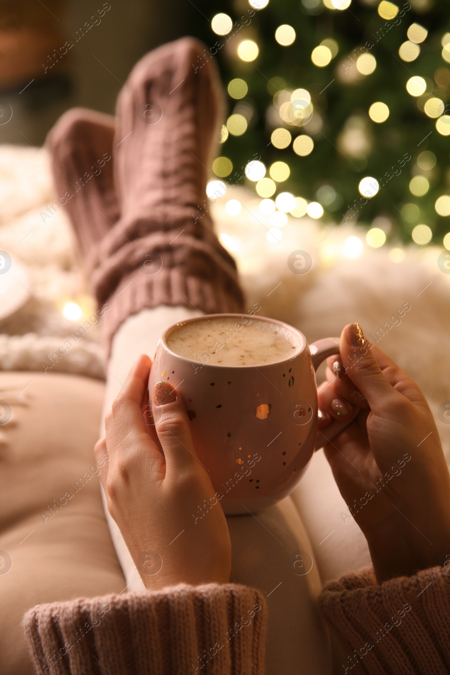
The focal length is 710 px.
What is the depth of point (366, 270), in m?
0.77
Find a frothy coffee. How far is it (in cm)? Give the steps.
Position in the image: (233, 342)
Endpoints: (166, 341), (301, 343)
Apparent span = √((301 − 166)² + (343 − 341)²) = 135 px
Actual span ≈ 7.8 cm
Distance = focal length × actual span / apparent span = 710 × 7.8 / 135 = 41.0 cm
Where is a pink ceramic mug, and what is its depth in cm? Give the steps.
Position in the image: (249, 416)
Endpoints: (209, 315), (281, 499)
Apparent span = √((281 − 209)² + (499 − 315)²) = 198 px
Actual span ≈ 10.5 cm
Distance = focal length × actual span / apparent span = 710 × 10.5 / 198 = 37.7 cm
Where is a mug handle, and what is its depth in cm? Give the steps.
Position in the image: (318, 358)
Endpoints: (324, 337), (331, 440)
Apparent span = √((331 − 324)² + (440 − 337)²) = 103 px
Actual span ≈ 6.2 cm
Distance = focal length × actual span / apparent span = 710 × 6.2 / 103 = 42.7 cm
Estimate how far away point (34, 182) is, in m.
0.90
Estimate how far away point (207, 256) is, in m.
0.64
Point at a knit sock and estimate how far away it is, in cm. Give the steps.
Position in the image: (165, 191)
Endpoints: (161, 303), (175, 42)
Apparent span = √((175 − 161)² + (303 − 42)²) = 261 px
Actual span ≈ 27.3 cm
Distance = focal length × actual span / apparent span = 710 × 27.3 / 261 = 74.3 cm
